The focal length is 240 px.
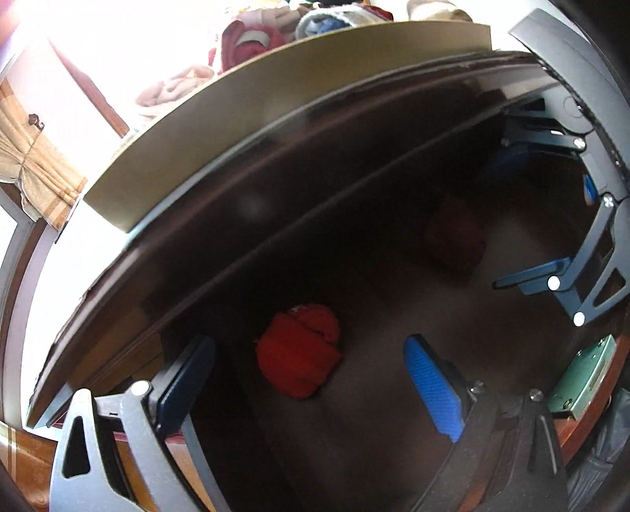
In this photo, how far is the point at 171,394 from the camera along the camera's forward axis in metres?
0.069

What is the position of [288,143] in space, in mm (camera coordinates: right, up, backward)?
(-7, 49, -85)

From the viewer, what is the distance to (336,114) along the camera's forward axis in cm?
8.4

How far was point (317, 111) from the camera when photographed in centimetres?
8.5

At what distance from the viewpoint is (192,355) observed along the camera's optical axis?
9.4 cm

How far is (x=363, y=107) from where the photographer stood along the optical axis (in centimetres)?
8.4

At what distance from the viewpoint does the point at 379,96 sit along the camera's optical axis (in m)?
0.083

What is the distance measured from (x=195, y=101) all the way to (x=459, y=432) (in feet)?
0.471

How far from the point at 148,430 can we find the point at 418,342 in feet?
0.374

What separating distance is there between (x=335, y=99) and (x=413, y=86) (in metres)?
0.042

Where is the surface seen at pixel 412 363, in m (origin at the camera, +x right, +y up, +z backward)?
(0.052, -0.046, -0.104)

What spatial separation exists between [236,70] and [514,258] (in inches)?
10.45

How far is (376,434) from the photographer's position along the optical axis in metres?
0.143

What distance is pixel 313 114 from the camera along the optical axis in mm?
85

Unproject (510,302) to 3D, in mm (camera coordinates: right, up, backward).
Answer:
(182, -30, -157)

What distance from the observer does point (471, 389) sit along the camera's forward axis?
63mm
